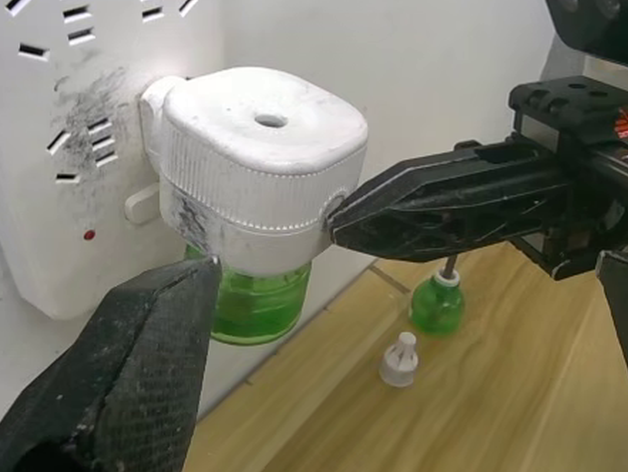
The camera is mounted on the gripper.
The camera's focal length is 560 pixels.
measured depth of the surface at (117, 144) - 7.0 inches
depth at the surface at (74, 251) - 7.4 inches
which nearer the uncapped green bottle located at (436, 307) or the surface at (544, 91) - The surface at (544, 91)
